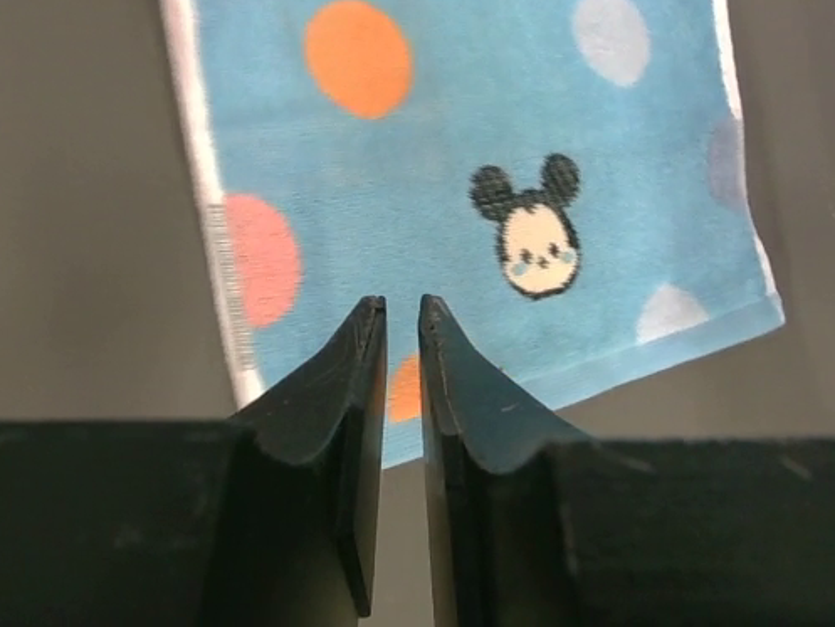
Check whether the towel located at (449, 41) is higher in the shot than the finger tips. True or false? True
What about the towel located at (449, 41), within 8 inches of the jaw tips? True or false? True
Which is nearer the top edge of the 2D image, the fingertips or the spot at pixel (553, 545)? The fingertips
